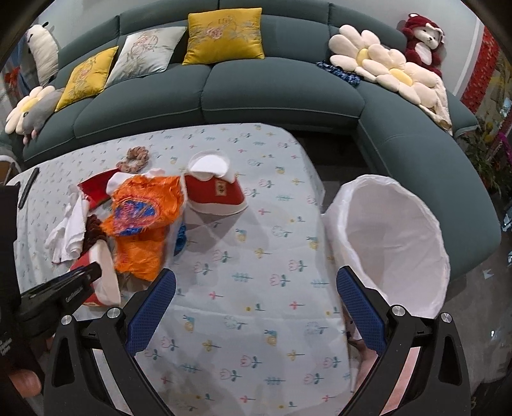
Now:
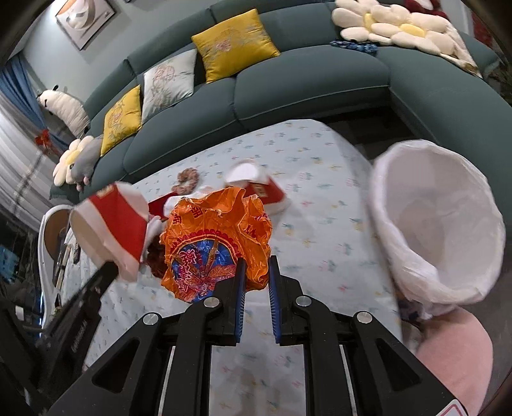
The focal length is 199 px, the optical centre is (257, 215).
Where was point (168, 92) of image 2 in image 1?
[142, 61]
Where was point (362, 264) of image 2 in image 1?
[314, 282]
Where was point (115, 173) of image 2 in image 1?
[62, 133]
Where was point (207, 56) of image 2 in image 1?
[193, 38]
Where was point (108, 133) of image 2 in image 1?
[69, 88]
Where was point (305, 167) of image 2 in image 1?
[267, 174]
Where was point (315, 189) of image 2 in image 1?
[274, 199]
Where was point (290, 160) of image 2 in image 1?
[252, 163]
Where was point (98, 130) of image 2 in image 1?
[61, 82]
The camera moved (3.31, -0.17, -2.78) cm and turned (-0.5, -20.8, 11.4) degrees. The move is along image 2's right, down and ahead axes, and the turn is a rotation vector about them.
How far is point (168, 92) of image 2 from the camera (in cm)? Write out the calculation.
In image 1: (142, 61)
Lens distortion: too large to triangulate
Depth ~ 86.9 cm
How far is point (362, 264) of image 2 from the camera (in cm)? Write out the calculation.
In image 1: (314, 282)
Lens distortion: too large to triangulate
Depth ~ 21.7 cm
